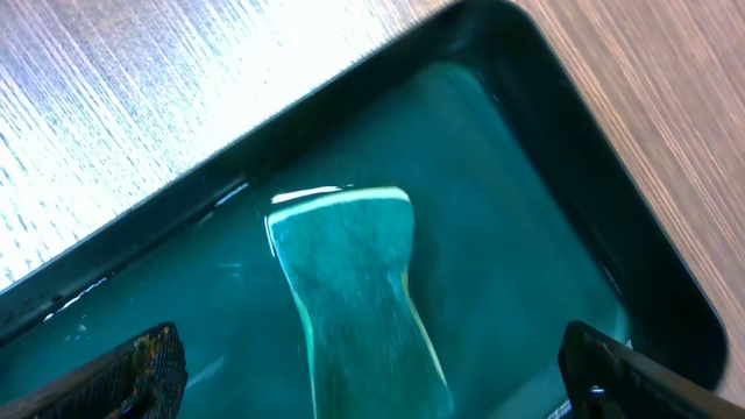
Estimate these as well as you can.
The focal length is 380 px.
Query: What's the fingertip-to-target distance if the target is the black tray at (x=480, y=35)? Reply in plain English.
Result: That's about 13.5 centimeters.
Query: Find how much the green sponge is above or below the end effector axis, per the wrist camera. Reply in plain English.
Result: Go 0.5 centimeters up.
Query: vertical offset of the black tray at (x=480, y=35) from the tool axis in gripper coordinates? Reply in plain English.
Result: Go 6.9 centimeters up.
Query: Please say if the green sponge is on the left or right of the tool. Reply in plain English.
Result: Left, that's it.
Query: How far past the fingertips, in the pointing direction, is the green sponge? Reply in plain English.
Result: Looks like 4.8 centimeters.
